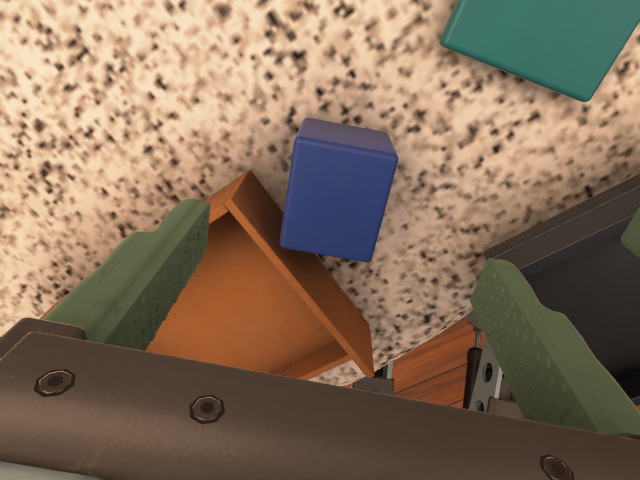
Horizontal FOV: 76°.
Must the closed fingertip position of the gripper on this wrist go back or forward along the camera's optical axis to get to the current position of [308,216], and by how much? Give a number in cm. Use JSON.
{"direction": "forward", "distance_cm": 5.5}

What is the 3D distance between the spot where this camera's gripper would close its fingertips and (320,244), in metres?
0.062

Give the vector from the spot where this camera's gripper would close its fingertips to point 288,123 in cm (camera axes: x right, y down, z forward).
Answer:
(-2.8, -7.2, 8.3)

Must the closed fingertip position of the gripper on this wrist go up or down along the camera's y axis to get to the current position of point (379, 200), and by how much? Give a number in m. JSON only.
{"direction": "up", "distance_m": 0.024}

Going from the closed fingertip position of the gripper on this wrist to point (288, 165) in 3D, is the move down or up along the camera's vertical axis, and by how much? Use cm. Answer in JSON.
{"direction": "up", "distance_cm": 5.0}

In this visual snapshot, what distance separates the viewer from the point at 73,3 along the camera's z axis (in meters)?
0.213

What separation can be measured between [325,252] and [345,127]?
69mm

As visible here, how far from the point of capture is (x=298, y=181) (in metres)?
0.199

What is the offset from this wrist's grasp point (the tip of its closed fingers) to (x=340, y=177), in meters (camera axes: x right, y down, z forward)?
(0.000, -0.035, 0.044)

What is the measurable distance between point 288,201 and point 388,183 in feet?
0.163

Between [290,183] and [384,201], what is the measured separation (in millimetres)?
47

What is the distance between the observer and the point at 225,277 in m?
0.280

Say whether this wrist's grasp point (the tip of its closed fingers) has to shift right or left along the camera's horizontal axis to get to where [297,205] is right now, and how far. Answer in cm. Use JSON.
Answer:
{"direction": "left", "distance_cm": 2.1}

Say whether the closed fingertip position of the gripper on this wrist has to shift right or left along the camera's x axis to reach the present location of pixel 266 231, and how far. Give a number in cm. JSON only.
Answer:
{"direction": "left", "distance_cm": 3.8}

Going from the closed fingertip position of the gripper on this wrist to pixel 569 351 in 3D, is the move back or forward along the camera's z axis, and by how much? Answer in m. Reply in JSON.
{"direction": "back", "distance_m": 0.046}

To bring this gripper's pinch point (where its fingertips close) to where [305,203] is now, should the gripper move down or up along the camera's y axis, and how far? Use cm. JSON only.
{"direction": "up", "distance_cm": 2.3}

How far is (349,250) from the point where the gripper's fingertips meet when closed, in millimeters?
63

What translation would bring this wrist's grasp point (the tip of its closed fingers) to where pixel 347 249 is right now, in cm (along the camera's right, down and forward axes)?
(0.5, 0.0, 6.2)

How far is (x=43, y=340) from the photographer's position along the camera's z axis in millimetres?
62

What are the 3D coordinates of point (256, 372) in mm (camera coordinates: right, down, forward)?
(-10, 21, 64)
